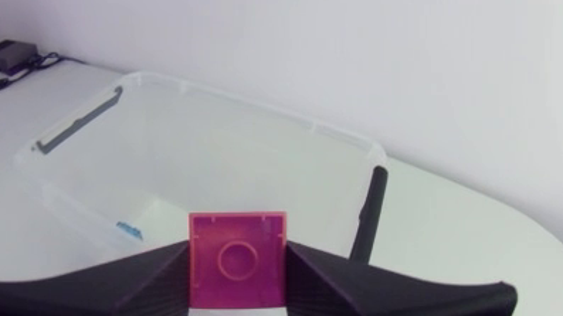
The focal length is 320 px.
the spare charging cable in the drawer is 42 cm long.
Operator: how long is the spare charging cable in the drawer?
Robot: it's 42 cm long.
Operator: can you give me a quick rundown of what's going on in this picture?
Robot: a gripper with dark fingers is holding a pinkish-purple block up close to the camera. behind it, a clear bin with dark handles sits on a white table against a pale wall. there's a small blue thing in the bin, and a dark box with a cable off at the upper left.
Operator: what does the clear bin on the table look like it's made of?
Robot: it looks like it's made of see-through plastic.
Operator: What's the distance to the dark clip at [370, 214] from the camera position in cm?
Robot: 20.7 cm
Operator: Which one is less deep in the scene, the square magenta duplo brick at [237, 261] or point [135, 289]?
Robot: Point [135, 289]
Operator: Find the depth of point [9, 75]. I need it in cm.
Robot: 65.2 cm
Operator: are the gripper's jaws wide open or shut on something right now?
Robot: they're closed on something, with one jaw pressed against each side of it.
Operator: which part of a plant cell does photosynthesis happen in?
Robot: the chloroplasts
